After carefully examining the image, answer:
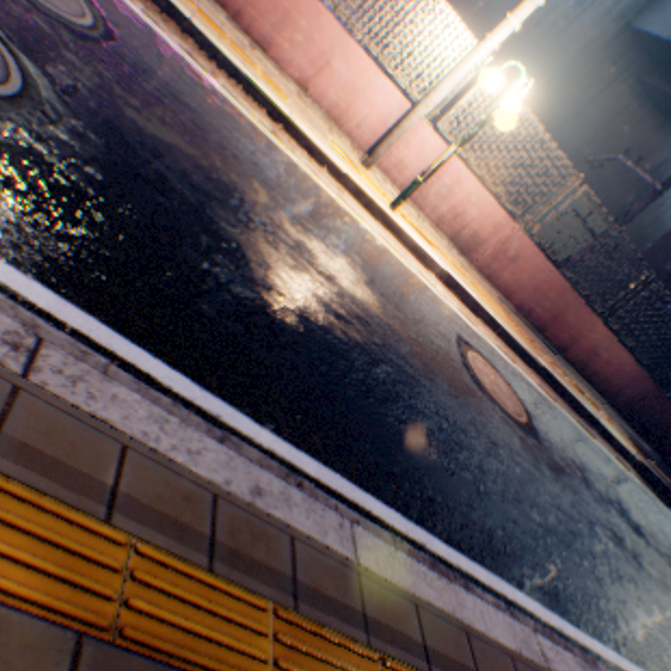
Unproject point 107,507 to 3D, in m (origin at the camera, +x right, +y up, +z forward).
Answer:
(-0.62, -0.48, 2.02)

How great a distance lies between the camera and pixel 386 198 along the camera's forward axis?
9518 millimetres

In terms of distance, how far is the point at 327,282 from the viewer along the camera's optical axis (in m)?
5.72

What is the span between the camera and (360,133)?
33.8ft

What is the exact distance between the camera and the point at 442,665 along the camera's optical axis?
2658mm

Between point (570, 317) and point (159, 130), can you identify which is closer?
point (159, 130)

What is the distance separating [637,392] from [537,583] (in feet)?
33.0

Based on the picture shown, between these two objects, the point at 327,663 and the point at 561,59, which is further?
the point at 561,59

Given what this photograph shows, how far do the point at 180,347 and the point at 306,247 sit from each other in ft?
8.97

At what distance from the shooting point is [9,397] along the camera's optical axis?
2.07 metres

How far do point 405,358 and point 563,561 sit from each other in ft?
6.97

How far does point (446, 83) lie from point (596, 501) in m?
5.77

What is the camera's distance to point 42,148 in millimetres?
3714

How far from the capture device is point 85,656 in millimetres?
1656

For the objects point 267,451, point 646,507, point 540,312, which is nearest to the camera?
point 267,451

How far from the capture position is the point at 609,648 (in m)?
4.76

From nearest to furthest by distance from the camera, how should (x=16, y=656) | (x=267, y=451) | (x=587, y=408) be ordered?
(x=16, y=656)
(x=267, y=451)
(x=587, y=408)

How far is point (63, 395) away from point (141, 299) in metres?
1.22

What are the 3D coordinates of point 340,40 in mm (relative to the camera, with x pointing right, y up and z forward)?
(154, 3978, 9623)

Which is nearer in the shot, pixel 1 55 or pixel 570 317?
pixel 1 55

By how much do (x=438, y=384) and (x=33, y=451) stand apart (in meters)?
4.47

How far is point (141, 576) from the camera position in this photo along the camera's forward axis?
192 centimetres

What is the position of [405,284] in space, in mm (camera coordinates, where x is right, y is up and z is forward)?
(850, 564, 7856)
